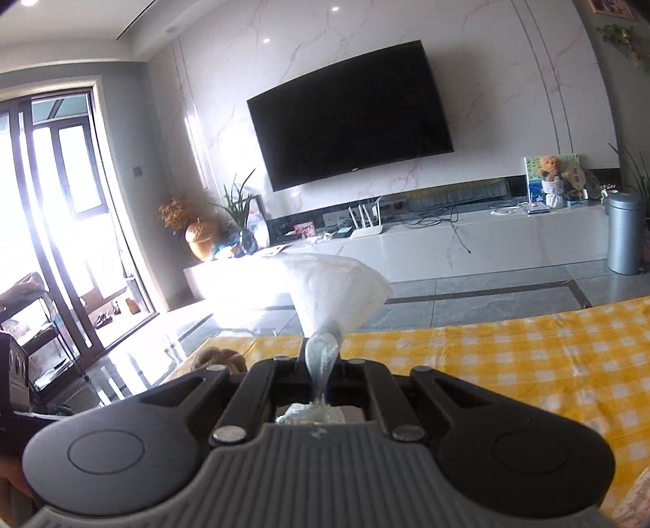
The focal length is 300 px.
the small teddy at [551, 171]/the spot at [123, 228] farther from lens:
spot at [123, 228]
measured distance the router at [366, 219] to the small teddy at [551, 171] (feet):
3.9
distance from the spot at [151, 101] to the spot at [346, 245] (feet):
7.5
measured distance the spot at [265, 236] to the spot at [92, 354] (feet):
5.7
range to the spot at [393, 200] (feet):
6.0
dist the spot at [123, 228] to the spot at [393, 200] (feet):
7.3
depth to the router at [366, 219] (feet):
6.2
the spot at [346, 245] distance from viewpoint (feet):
5.9
